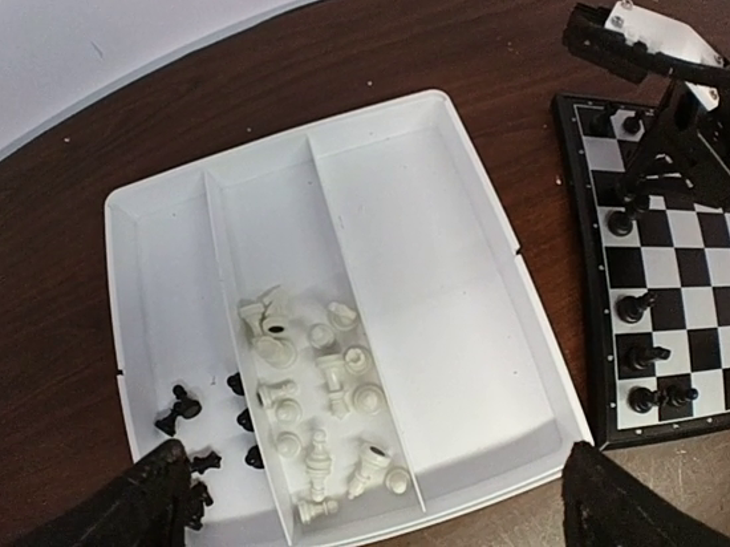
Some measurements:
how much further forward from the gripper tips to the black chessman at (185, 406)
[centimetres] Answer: 13.3 cm
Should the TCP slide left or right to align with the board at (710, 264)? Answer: right
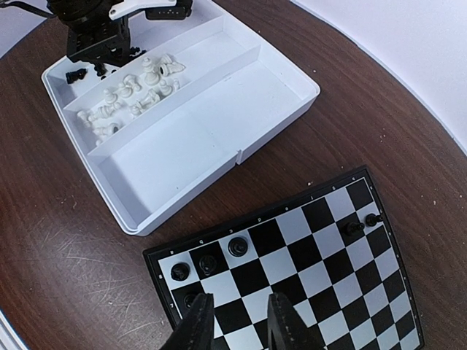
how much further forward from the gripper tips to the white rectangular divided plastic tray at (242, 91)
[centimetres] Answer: 26.5 cm
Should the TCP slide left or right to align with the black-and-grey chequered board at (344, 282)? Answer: right
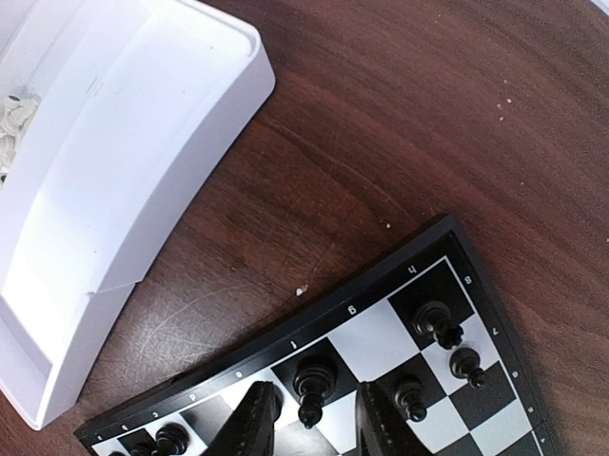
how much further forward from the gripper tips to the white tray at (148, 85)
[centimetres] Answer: 11.3 cm
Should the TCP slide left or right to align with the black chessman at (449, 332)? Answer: right
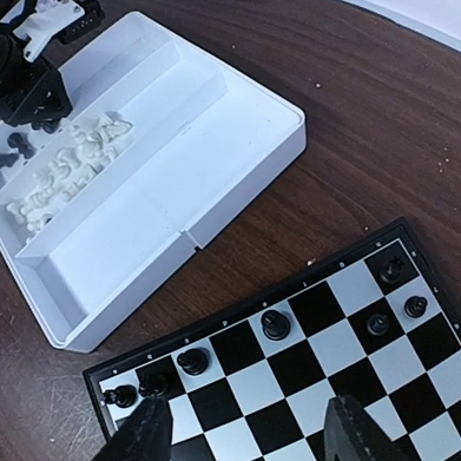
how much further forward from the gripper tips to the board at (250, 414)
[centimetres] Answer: 10.9 cm
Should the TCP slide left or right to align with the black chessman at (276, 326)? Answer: right
